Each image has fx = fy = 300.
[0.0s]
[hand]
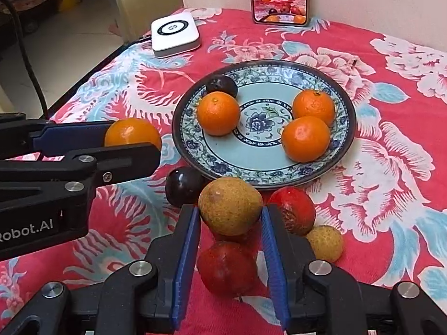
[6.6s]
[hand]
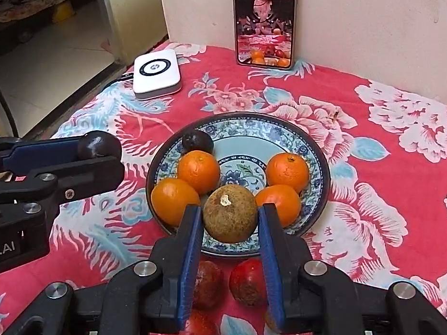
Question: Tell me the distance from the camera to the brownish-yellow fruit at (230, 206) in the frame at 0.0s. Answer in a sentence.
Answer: Measured from the camera, the brownish-yellow fruit at (230, 206) in the frame at 0.0s is 11.3 centimeters away.

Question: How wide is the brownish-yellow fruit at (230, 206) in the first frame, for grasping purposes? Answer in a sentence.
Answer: The breadth of the brownish-yellow fruit at (230, 206) in the first frame is about 2.5 centimeters.

